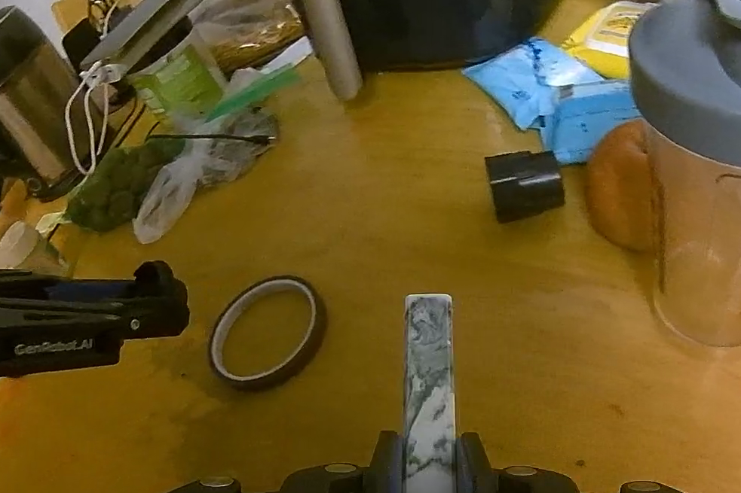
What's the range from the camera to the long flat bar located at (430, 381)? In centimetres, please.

13.1 cm.

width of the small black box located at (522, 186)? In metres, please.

0.046 m.

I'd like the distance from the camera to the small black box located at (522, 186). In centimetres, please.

34.5 cm.

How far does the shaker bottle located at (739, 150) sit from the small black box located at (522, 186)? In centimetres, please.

19.5 cm.

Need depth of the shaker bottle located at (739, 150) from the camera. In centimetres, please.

15.5 cm.

